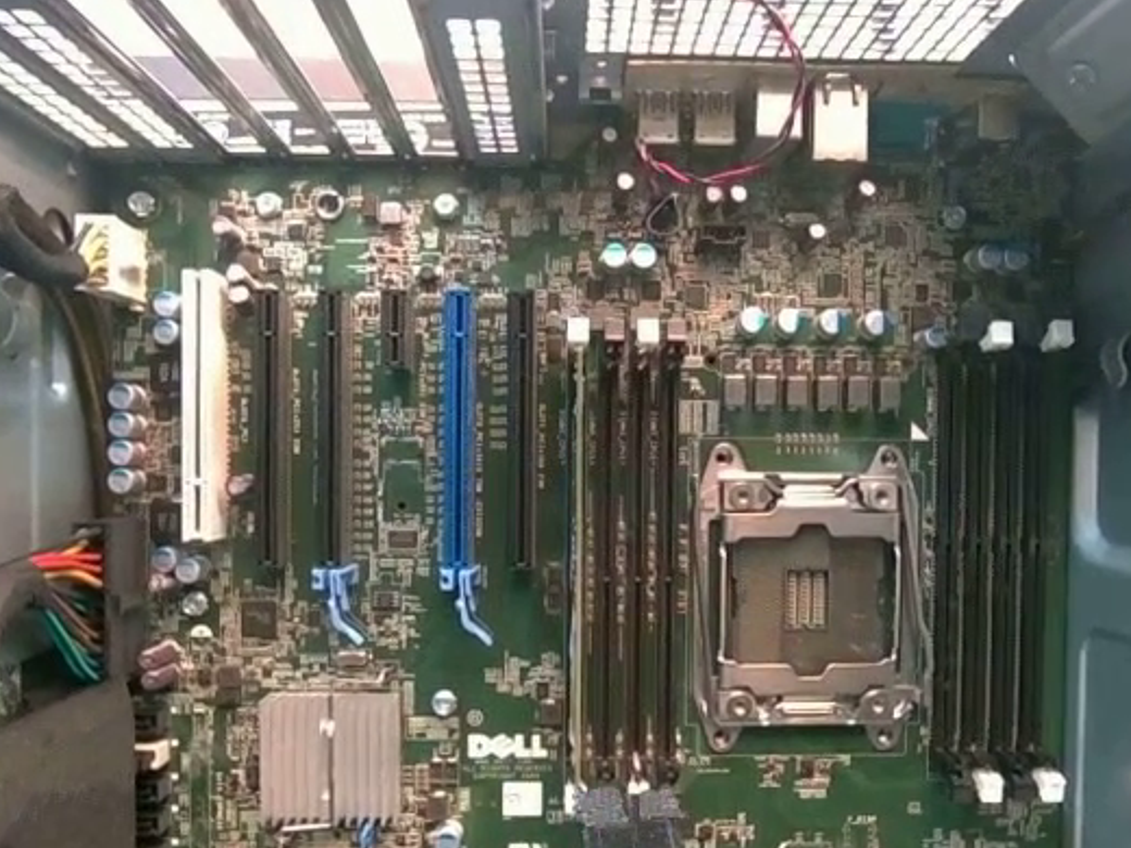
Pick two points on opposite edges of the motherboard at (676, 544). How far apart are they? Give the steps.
True size ≈ 30.4 cm
Edge pixels: (155, 569), (1065, 527)
Apparent size = √((1065 - 155)² + (569 - 527)²) = 911 px
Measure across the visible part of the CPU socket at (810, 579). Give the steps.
True size ≈ 8.4 cm
Edge pixels: (810, 472), (810, 725)
Apparent size = 725 - 472 = 253 px
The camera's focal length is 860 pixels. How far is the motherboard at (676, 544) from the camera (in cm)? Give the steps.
Depth = focal length × true size / apparent size = 860 × 30.4 / 911 = 28.7 cm
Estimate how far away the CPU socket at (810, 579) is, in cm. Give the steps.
Depth = focal length × true size / apparent size = 860 × 8.4 / 253 = 28.6 cm
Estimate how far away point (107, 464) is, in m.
0.28
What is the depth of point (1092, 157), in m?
0.28
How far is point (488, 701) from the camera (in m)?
0.29
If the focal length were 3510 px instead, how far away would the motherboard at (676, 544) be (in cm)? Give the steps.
Depth = focal length × true size / apparent size = 3510 × 30.4 / 911 = 117.1 cm
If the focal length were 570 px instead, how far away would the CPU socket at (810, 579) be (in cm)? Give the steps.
Depth = focal length × true size / apparent size = 570 × 8.4 / 253 = 18.9 cm
